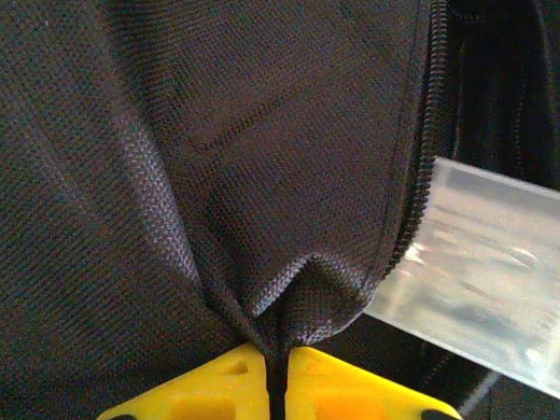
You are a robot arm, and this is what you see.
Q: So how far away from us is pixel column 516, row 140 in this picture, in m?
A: 0.136 m.
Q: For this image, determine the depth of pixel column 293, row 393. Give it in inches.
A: 2.8 in.
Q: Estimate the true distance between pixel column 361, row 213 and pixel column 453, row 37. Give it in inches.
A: 3.5 in.
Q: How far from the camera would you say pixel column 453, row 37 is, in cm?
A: 13.7 cm.
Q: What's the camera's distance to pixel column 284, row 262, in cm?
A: 8.1 cm.
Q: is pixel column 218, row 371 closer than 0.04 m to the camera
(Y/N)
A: N.
